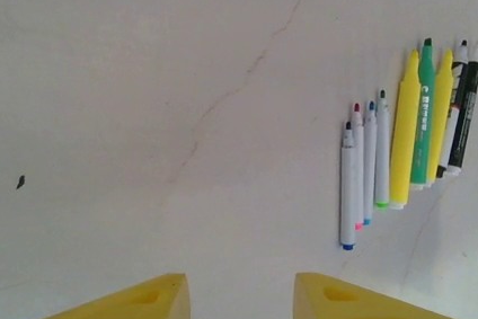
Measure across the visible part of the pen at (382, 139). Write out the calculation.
True size ≈ 8.6 cm
Edge pixels: (381, 207), (384, 91)
Apparent size = √((384 − 381)² + (207 − 91)²) = 116 px
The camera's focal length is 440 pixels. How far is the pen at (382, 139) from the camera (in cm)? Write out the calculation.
Depth = focal length × true size ÷ apparent size = 440 × 8.6 ÷ 116 = 32.6 cm
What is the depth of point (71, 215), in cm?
17.3
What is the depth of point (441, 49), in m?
0.394
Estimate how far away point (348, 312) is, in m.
0.071
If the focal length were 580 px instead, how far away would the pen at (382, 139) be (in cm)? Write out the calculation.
Depth = focal length × true size ÷ apparent size = 580 × 8.6 ÷ 116 = 43.0 cm
